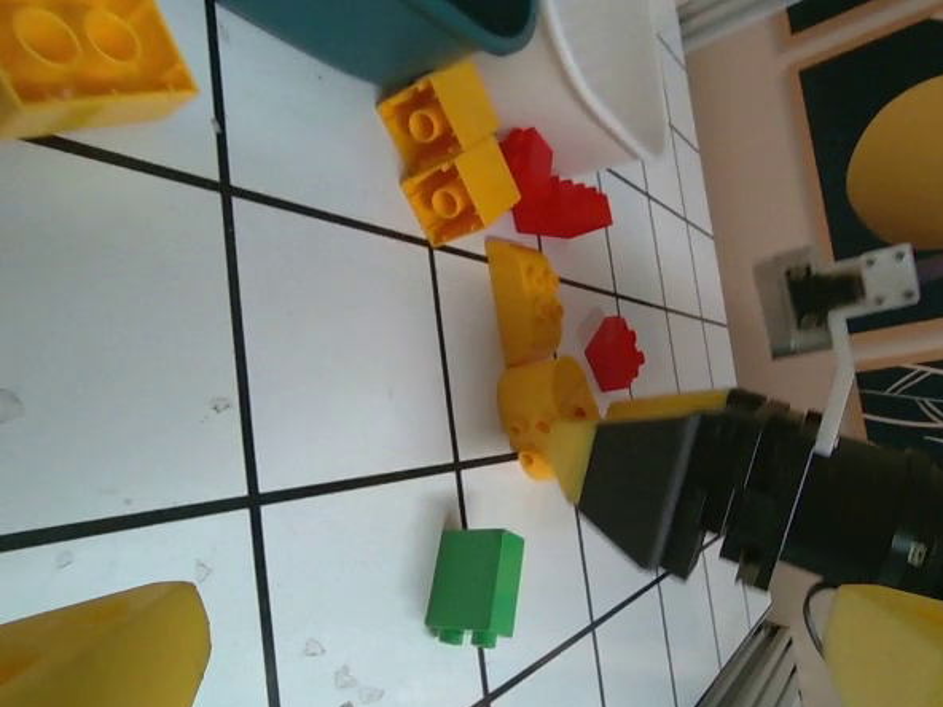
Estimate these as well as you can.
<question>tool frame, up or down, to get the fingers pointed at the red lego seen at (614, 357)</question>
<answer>Go down.</answer>
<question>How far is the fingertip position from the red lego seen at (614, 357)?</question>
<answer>30.9 cm in a straight line.</answer>
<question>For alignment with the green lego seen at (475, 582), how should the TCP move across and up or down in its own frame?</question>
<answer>Move 1.4 cm left and 10.1 cm down.</answer>
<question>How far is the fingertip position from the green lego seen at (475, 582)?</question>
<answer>15.2 cm in a straight line.</answer>
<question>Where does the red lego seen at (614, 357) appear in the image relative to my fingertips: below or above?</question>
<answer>In the image, the red lego seen at (614, 357) is above the fingertips.</answer>
